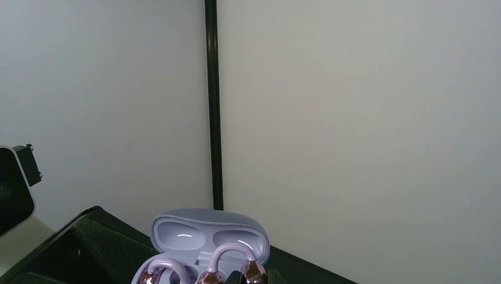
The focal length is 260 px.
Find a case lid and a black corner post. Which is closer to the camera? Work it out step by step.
Case lid: pixel (190, 231), depth ≈ 12.7 cm
Black corner post: pixel (216, 115), depth ≈ 92.8 cm
Comparison: 12.7 < 92.8
Answer: case lid
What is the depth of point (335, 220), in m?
0.732
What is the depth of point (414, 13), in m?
0.528
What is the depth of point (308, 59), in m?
0.687
